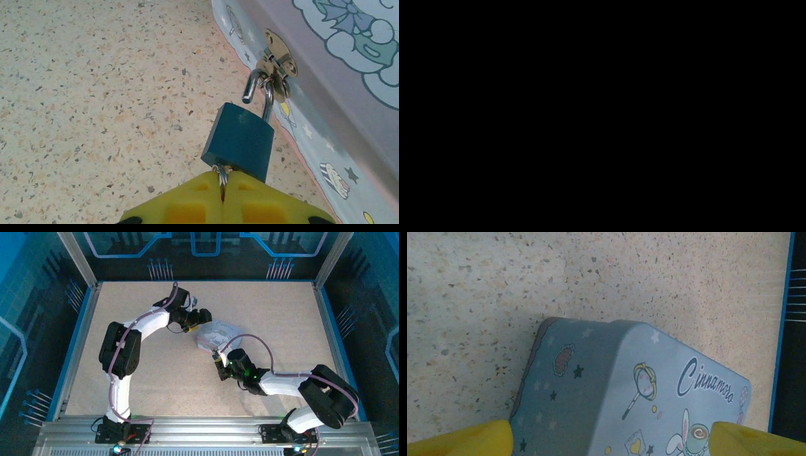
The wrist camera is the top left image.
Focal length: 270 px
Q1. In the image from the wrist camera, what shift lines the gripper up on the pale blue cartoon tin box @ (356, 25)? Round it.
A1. right by 2 inches / up by 2 inches

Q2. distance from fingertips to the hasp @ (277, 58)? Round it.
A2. approx. 2 inches

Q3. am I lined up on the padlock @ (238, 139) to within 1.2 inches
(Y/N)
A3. Y

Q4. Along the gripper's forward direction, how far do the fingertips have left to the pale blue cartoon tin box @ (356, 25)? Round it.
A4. approx. 1 inch

